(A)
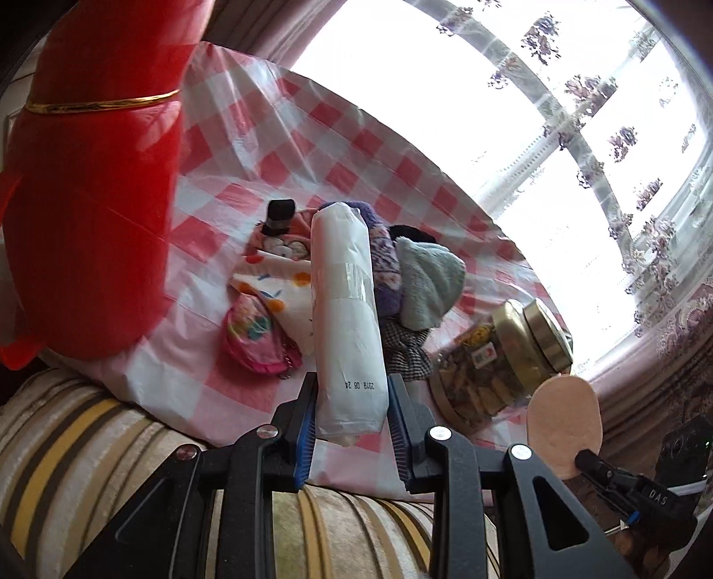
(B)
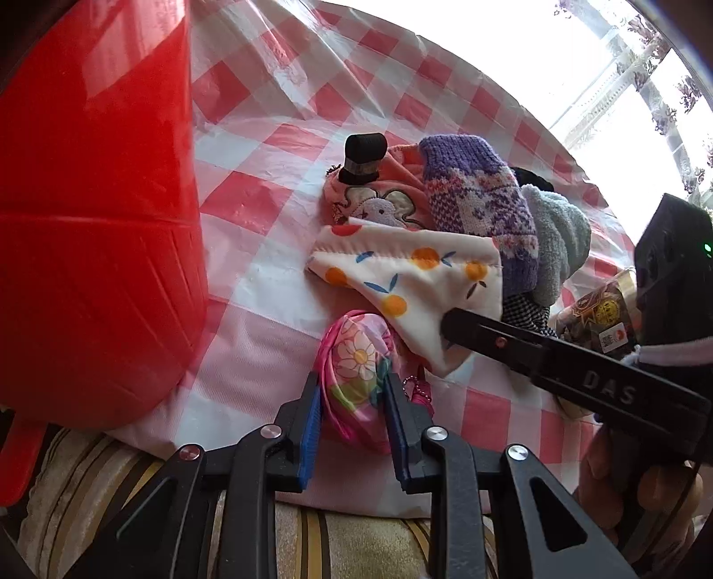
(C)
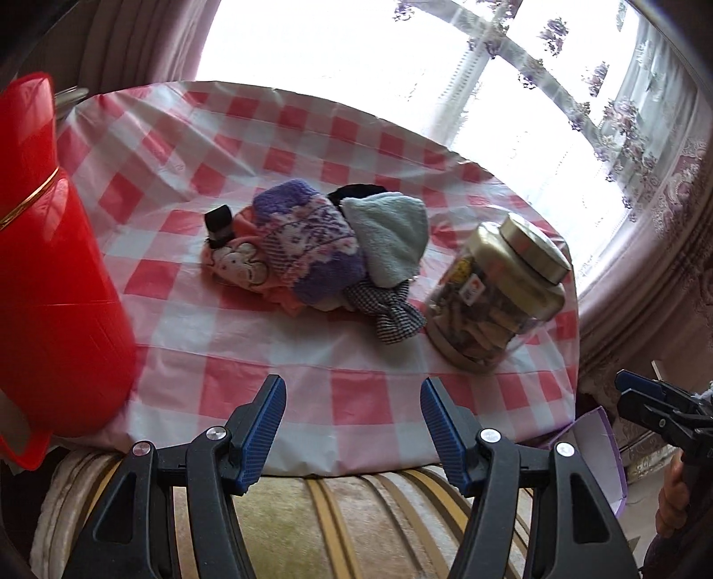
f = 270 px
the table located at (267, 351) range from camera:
23.8 cm
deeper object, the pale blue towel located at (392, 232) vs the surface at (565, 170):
The surface at (565, 170)
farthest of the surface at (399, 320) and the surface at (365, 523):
The surface at (399, 320)
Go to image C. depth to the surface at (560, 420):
31.4 cm
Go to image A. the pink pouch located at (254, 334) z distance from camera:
20.4 cm
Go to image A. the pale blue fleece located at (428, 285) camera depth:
29.1 cm
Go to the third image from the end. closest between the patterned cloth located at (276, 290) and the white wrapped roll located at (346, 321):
The white wrapped roll
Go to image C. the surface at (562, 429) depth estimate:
31.0 cm
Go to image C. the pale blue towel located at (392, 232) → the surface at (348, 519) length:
25.9 cm
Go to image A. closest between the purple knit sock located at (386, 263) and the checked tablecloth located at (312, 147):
The purple knit sock
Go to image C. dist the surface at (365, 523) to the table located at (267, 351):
16.5 cm
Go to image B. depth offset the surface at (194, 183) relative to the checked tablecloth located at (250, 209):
-9.8 cm
